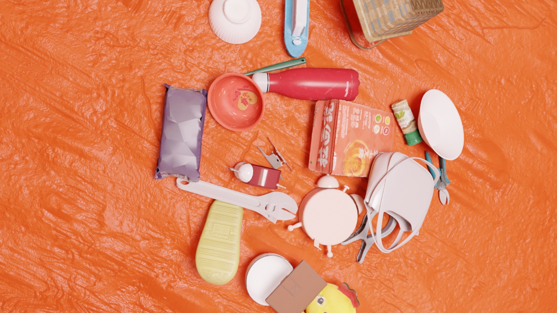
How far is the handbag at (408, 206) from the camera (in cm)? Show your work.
Edges: (414, 156), (382, 252)
Physical span ≈ 23.1 cm
Apparent span = √((414 − 382)² + (252 − 156)²) = 101 px
Focal length ≈ 400 px
Depth = focal length × physical span / apparent span = 400 × 23.1 / 101 = 91.5 cm
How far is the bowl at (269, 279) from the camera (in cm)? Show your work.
Edges: (282, 256), (252, 299)
Physical span ≈ 11.8 cm
Apparent span = √((282 − 252)² + (299 − 256)²) = 52 px
Depth = focal length × physical span / apparent span = 400 × 11.8 / 52 = 90.8 cm
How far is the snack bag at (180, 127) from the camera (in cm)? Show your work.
Edges: (187, 88), (177, 176)
Physical span ≈ 19.0 cm
Apparent span = √((187 − 177)² + (176 − 88)²) = 89 px
Depth = focal length × physical span / apparent span = 400 × 19.0 / 89 = 85.4 cm
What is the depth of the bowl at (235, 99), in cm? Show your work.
Edges: (236, 73), (236, 131)
Physical span ≈ 12.7 cm
Apparent span = 131 − 73 = 58 px
Depth = focal length × physical span / apparent span = 400 × 12.7 / 58 = 87.6 cm
